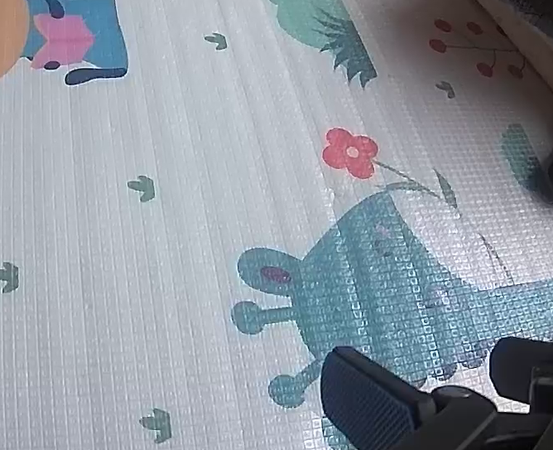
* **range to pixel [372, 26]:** 68cm
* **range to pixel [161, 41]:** 59cm
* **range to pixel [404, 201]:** 56cm
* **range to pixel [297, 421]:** 43cm
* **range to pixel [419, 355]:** 48cm
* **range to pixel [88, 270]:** 45cm
